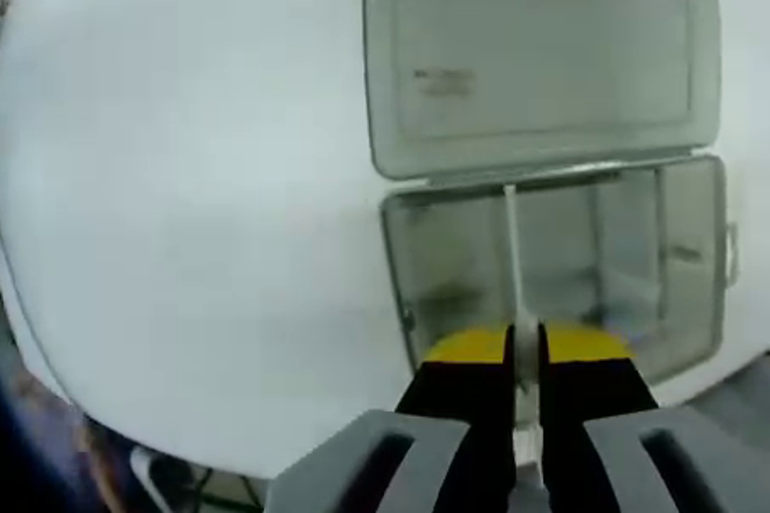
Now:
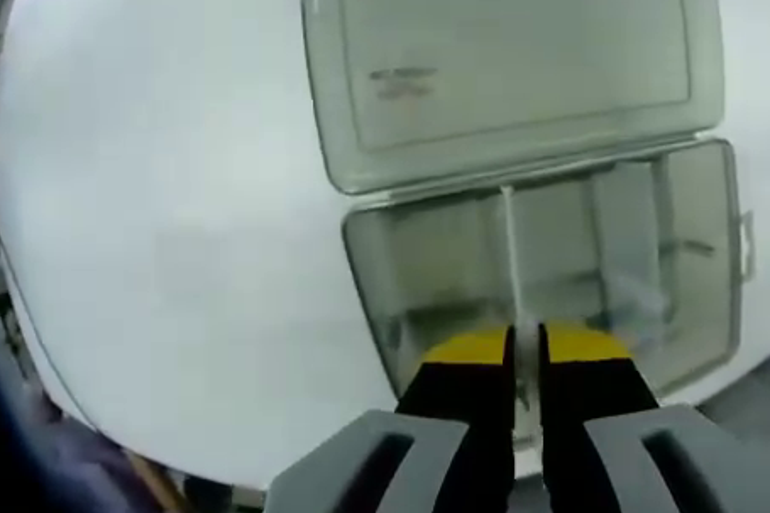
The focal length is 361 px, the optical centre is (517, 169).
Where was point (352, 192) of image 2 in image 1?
[395, 177]
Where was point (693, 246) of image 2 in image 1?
[682, 252]
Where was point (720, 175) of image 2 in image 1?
[710, 188]
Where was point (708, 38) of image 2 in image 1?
[709, 65]
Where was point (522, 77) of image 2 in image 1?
[549, 87]
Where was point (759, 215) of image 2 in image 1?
[745, 226]
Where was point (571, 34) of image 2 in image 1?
[593, 54]
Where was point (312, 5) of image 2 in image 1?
[370, 1]
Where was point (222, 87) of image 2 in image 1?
[254, 67]
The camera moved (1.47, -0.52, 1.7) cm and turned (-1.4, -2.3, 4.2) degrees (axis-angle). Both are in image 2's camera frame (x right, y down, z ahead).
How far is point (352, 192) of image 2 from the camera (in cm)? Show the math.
Match in image 1: (395, 177)
Lens distortion: too large to triangulate
Depth ≈ 11.3 cm
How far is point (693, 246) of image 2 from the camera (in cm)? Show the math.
Match in image 1: (682, 252)
Lens distortion: too large to triangulate
Depth ≈ 17.4 cm
